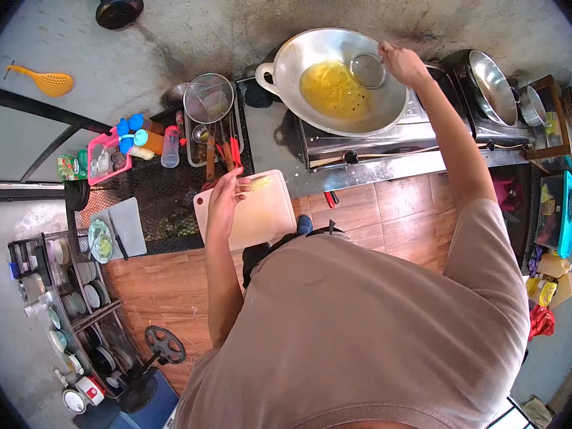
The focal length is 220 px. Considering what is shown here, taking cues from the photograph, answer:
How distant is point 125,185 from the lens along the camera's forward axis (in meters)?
0.781

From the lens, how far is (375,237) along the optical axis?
1468 mm

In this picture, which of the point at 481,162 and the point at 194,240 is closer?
the point at 481,162

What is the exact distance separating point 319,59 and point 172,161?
58.8 cm

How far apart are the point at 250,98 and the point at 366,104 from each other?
424 mm

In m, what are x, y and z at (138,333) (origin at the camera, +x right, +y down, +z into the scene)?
(-1.482, 1.195, 1.585)

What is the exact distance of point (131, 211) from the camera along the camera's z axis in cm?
77.1

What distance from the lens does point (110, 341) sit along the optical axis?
1394 mm

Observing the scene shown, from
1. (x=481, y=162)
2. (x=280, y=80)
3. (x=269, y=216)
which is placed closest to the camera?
(x=481, y=162)

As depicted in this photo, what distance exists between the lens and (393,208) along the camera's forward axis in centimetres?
146.2

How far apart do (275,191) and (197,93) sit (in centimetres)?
48.1

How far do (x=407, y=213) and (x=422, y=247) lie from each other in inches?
11.36

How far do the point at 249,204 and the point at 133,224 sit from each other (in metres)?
0.528

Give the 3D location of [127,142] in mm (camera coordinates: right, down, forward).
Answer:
(-580, -259, 612)

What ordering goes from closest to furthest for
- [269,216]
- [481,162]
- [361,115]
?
[481,162], [361,115], [269,216]

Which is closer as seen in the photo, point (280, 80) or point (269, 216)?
point (280, 80)

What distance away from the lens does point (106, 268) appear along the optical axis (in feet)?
5.015

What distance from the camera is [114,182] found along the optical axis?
2.605ft

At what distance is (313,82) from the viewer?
1.896ft

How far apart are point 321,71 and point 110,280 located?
7.624 feet

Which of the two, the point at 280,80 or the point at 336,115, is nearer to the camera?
the point at 280,80

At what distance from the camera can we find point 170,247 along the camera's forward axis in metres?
0.769

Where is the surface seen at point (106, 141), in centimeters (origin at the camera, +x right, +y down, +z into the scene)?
(-84.0, -33.7, 72.4)
